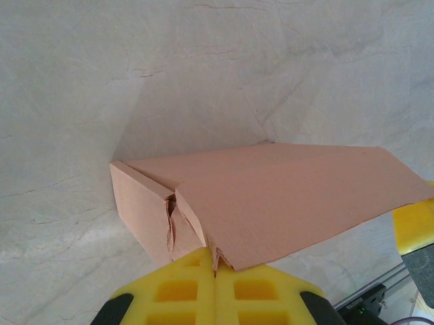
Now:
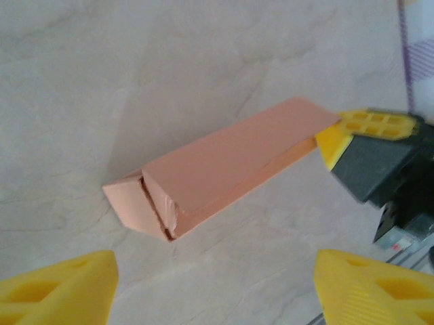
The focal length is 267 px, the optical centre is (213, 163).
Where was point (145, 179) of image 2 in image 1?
moved
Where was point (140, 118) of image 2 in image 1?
[136, 122]
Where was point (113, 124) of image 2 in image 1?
[97, 128]
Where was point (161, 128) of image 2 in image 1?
[162, 136]
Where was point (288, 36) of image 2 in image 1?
[352, 22]
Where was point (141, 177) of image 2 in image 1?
moved
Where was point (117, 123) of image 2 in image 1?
[103, 127]
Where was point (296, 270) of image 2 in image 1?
hidden
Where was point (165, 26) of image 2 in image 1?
out of view
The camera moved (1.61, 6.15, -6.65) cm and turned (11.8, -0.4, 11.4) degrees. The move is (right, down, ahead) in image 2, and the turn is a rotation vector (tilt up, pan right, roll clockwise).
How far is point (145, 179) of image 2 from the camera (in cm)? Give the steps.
Match in image 1: it moved, so can't triangulate
Estimated depth: about 14.4 cm
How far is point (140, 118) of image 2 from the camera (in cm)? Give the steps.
Match in image 1: (136, 122)
Lens distortion: small
With the camera's turn undone = (136, 122) rotated by (-11.8, 0.4, -11.4) degrees = (137, 193)
Disparity in y = 193 - 118 = 75 px
Pixels from centre = 193 - 163 = 30 px
Depth = (focal length * move down - pixels from centre * move ahead) / disparity = (267 * 6.15 - 30 * (-6.65)) / 75 = (1642.05 - (-199.5)) / 75 = 1841.55 / 75 = 24.6 cm
